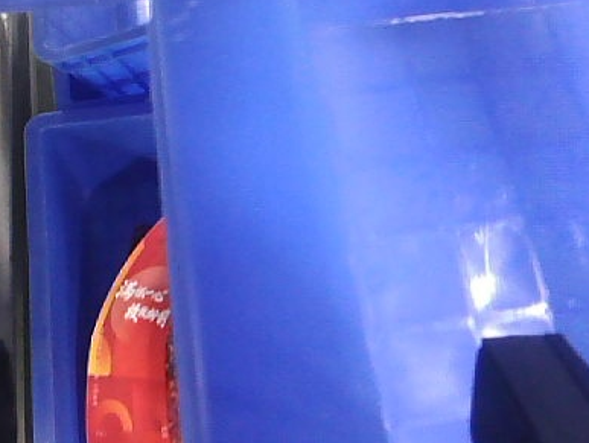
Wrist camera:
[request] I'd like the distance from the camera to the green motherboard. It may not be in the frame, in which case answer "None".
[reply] None
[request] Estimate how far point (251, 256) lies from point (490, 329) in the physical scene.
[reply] They're about 20.9 cm apart.
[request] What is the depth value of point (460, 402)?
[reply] Looks like 28.1 cm.
